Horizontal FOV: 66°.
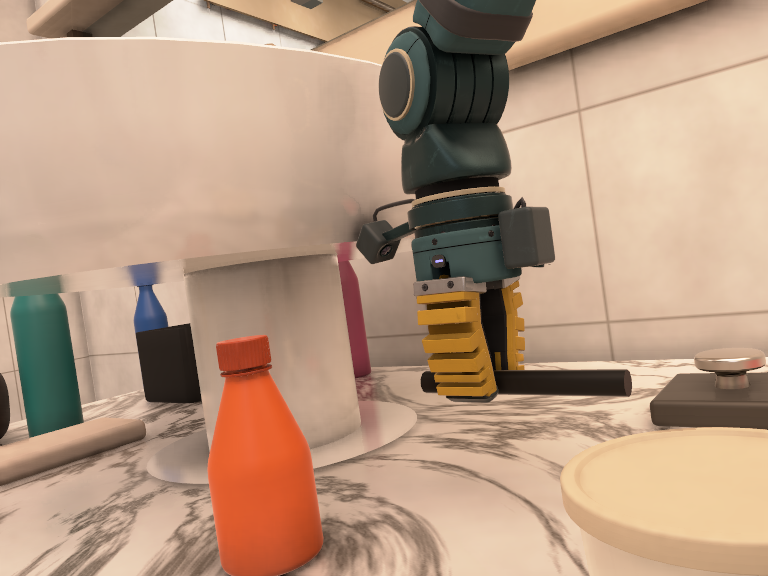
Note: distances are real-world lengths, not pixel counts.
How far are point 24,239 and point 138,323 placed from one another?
778 millimetres

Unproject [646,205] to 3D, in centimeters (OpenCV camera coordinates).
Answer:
(34.8, -10.9, 78.5)

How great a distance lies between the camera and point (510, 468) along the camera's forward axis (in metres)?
0.440

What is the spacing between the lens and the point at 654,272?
0.787 meters

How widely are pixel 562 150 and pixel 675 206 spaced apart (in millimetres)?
172

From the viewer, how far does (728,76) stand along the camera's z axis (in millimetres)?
715

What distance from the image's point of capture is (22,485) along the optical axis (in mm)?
587

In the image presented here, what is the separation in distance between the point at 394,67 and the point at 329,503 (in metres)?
0.299

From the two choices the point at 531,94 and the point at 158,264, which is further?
the point at 531,94

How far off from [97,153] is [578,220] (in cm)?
66.0

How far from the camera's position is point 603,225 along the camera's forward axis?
2.692 feet

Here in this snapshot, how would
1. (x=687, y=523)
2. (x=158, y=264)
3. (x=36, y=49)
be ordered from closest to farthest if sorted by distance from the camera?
(x=687, y=523) < (x=36, y=49) < (x=158, y=264)

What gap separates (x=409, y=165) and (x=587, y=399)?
1.151ft

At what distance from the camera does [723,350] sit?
0.509 metres

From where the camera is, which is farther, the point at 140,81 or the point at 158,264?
the point at 158,264

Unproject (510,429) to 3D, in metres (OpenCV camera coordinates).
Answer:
(0.115, 0.129, 0.540)

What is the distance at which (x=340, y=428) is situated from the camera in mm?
580

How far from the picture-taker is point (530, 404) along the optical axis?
2.033 feet

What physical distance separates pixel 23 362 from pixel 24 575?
1.628 ft

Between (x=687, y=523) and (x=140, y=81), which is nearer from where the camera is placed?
(x=687, y=523)

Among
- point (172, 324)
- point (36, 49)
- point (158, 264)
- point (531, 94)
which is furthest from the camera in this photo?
point (172, 324)

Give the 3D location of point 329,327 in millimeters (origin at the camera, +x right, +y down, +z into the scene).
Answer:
(-54, 39, 583)

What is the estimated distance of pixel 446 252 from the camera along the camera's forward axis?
0.367m
